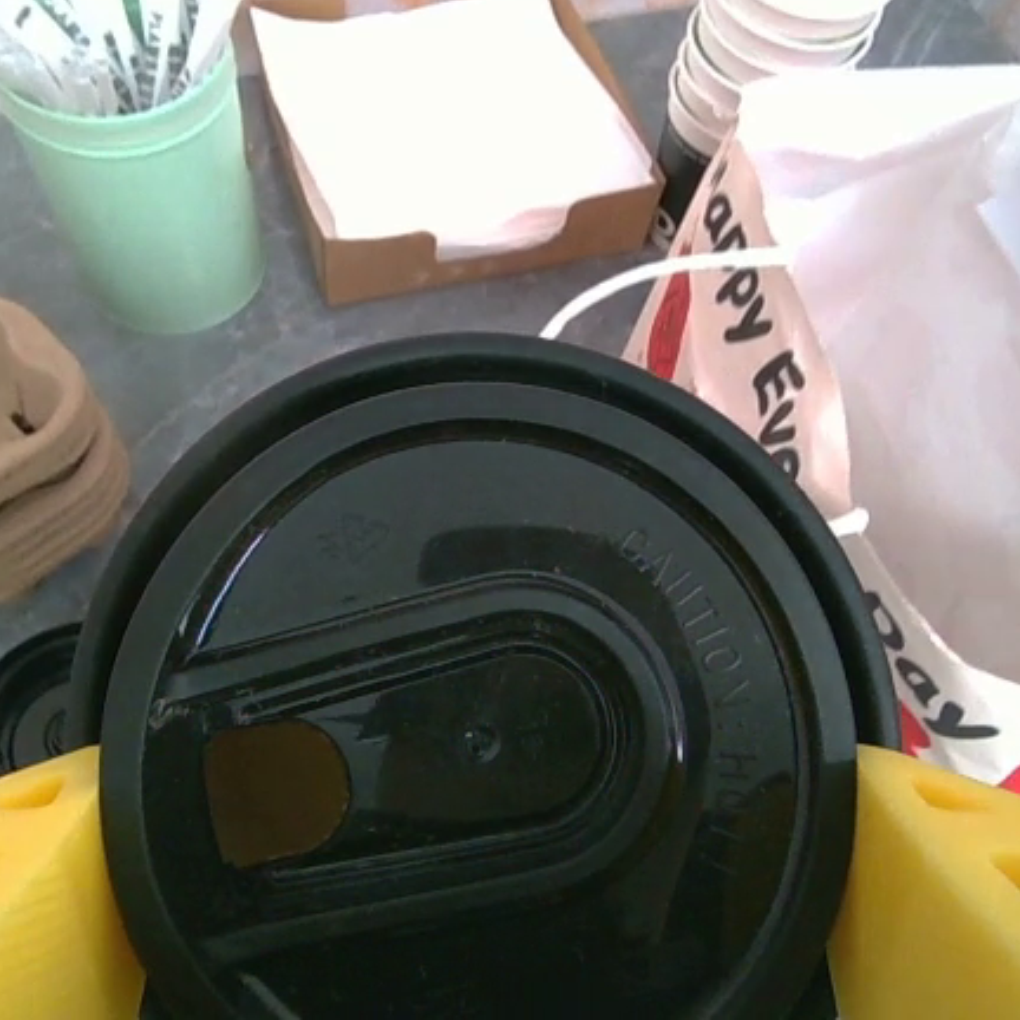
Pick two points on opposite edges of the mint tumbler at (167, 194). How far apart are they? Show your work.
Real size ≈ 9.8 cm
Edge pixels: (58, 217), (252, 177)
Apparent size = √((252 - 58)² + (217 - 177)²) = 198 px
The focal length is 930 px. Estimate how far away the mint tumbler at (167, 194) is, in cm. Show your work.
Depth = focal length · real size / apparent size = 930 · 9.8 / 198 = 46.0 cm
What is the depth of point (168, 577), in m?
0.089
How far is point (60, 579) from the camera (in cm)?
45.5
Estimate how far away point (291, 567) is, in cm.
9.2
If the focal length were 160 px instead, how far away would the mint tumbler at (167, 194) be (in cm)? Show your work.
Depth = focal length · real size / apparent size = 160 · 9.8 / 198 = 7.9 cm
